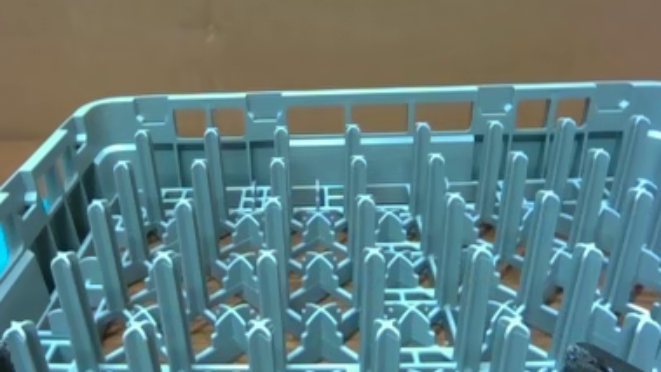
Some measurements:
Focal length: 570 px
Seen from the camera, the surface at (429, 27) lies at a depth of 0.564 m.
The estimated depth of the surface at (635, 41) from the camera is 0.567 m.
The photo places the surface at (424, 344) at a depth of 0.344 m.
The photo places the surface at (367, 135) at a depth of 0.472 m.
